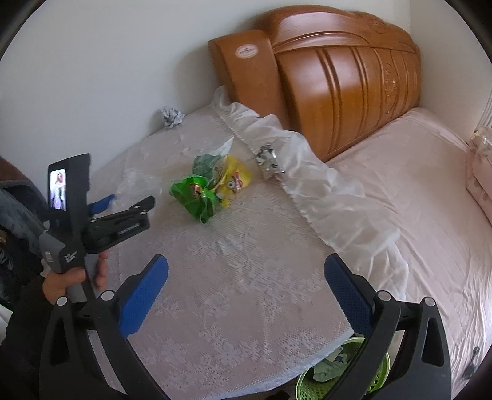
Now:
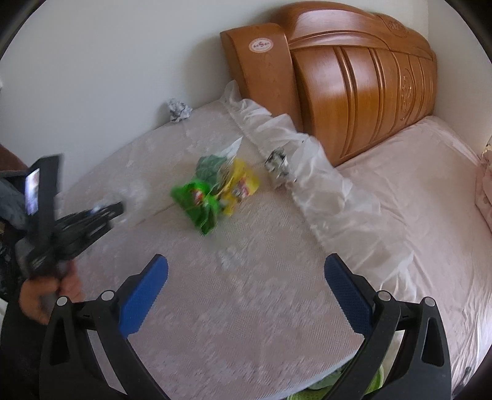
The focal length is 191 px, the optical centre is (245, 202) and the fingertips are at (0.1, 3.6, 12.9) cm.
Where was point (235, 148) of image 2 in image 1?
[227, 147]
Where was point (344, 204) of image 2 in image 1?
[330, 190]
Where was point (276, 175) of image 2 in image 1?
[266, 168]
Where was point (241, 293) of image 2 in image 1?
[241, 276]
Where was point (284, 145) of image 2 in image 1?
[272, 142]
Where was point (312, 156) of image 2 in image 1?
[298, 150]
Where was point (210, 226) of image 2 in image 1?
[209, 216]
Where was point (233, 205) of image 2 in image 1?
[229, 197]
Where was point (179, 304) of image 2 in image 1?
[184, 292]
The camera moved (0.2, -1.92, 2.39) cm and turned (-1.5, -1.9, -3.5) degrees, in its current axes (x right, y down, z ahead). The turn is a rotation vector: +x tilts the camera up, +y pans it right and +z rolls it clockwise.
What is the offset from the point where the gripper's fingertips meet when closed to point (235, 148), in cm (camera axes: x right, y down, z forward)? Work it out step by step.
Match in image 1: (227, 147)
Lens distortion: small
Corrected for the turn = (227, 147) rotated by (1.5, 1.9, 3.5) degrees = (237, 141)
Parallax in y = 141 - 148 = -7 px, too small to triangulate
Depth ≈ 26.2 cm
Right of the camera ≈ -1.4 cm
Down from the camera ≈ -7.6 cm
From the fingertips = (right, down, depth) - fingertips = (-1.4, -7.6, 26.2) - (0.1, 3.6, 12.9) = (-1.5, -11.2, 13.3) cm
Between the fingers? no
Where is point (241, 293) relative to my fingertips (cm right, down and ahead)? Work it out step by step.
Match in image 1: (241, 276)
Lens distortion: too large to triangulate
Depth ≈ 19.6 cm
Right of the camera ≈ -0.5 cm
Down from the camera ≈ 10.1 cm
From the fingertips = (right, down, depth) - fingertips = (-0.5, 10.1, 19.6) - (0.1, 3.6, 12.9) = (-0.6, 6.5, 6.7) cm
Between the fingers? no
